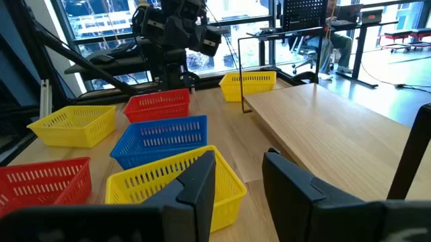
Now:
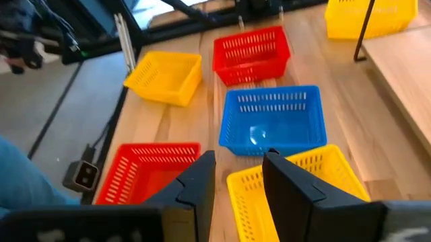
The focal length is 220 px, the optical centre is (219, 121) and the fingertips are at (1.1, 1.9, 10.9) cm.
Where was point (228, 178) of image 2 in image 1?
[109, 178]
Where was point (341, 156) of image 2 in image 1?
[222, 160]
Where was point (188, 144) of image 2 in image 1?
[77, 159]
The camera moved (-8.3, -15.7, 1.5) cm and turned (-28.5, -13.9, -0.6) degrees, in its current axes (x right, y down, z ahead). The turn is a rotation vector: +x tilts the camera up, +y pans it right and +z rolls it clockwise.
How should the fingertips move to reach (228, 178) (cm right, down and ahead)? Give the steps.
Match in image 1: (109, 178)
Lens distortion: small
With the camera's turn undone = (109, 178) rotated by (28.5, 13.9, 0.6) degrees = (170, 65)
Parallax in y = 65 - 178 = -113 px
Pixels from centre = 65 - 121 = -56 px
Depth = (focal length * move down - pixels from centre * move ahead) / parallax = (220 * (-15.7) - (-56) * 1.5) / (-113) = (-3454 - (-84)) / (-113) = -3370 / (-113) = 29.8 cm
Right of the camera = (x - centre x) * depth / focal length = (228 - 219) * 29.8 / 220 = 1.2 cm
Down from the camera = (y - centre y) * depth / focal length = (178 - 121) * 29.8 / 220 = 7.7 cm
Offset = (right, down, depth) - fingertips = (1.2, 7.7, 29.8) - (1.1, 1.9, 10.9) = (0.1, 5.8, 18.9) cm
Between the fingers? no
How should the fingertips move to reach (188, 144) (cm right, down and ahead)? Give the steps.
Match in image 1: (77, 159)
Lens distortion: small
With the camera's turn undone = (77, 159) rotated by (28.5, 13.9, 0.6) degrees = (140, 47)
Parallax in y = 47 - 144 = -97 px
Pixels from centre = 47 - 121 = -74 px
Depth = (focal length * move down - pixels from centre * move ahead) / parallax = (220 * (-15.7) - (-74) * 1.5) / (-97) = (-3454 - (-111)) / (-97) = -3343 / (-97) = 34.5 cm
Right of the camera = (x - centre x) * depth / focal length = (188 - 219) * 34.5 / 220 = -4.9 cm
Down from the camera = (y - centre y) * depth / focal length = (144 - 121) * 34.5 / 220 = 3.6 cm
Offset = (right, down, depth) - fingertips = (-4.9, 3.6, 34.5) - (1.1, 1.9, 10.9) = (-6.0, 1.7, 23.6) cm
Between the fingers? no
